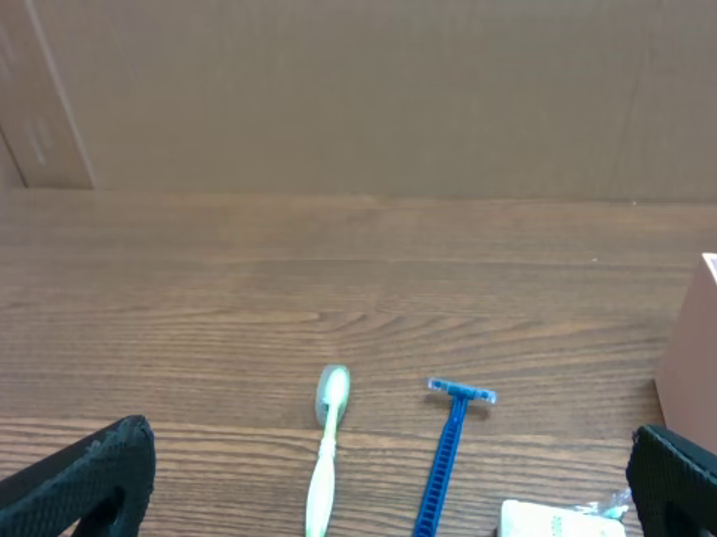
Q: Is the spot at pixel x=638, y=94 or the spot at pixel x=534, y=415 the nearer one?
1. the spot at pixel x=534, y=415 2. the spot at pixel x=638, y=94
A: 1
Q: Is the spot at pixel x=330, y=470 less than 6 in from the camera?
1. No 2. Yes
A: 1
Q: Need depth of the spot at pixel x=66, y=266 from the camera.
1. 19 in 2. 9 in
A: 1
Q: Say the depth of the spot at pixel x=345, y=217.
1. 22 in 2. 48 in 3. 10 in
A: 1
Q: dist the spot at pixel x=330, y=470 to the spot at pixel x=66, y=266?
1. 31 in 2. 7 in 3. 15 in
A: 3
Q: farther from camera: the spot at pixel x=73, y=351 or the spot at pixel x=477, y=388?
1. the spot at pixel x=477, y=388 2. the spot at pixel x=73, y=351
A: 2
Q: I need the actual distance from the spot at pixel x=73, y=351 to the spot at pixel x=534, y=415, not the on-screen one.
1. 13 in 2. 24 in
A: 1
